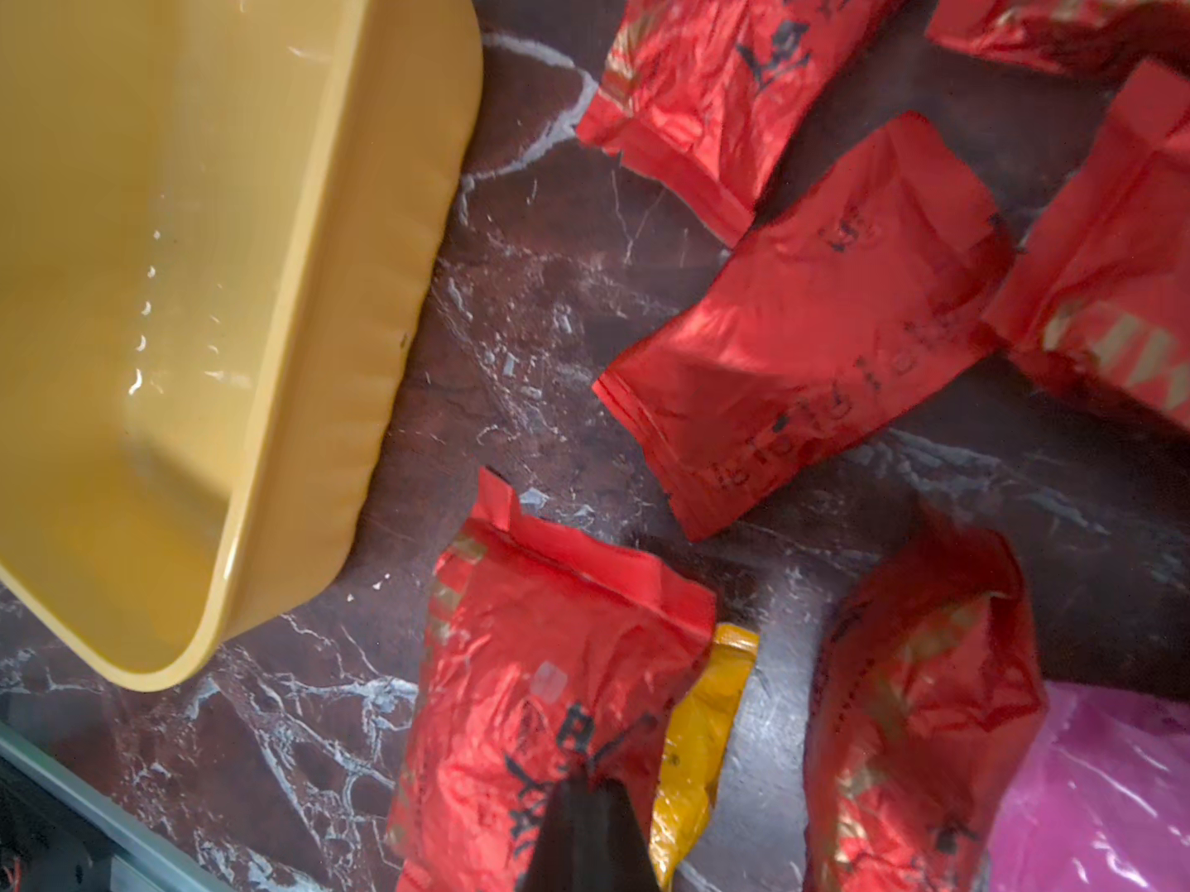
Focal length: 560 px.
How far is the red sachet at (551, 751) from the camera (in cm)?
10.3
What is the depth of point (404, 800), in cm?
11.4
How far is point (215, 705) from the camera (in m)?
0.265
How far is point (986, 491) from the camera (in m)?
0.142
